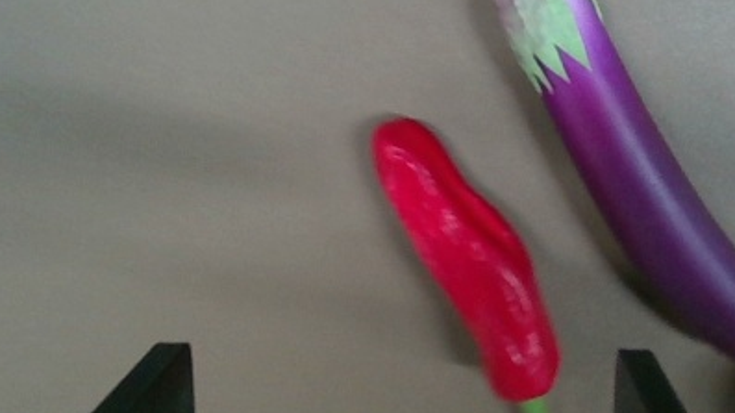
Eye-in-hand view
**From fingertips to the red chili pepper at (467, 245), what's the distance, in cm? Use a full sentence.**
The straight-line distance between the gripper tips and the red chili pepper at (467, 245) is 12.9 cm.

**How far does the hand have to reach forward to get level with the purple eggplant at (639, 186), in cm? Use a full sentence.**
Looking down the gripper's axis, the fingertips are behind the purple eggplant at (639, 186) by 12.7 cm.

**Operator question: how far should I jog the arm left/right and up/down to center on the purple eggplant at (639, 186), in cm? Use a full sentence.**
The in-plane displacement between the gripper axis and the purple eggplant at (639, 186) amounts to 8.6 cm right and 2.4 cm up.

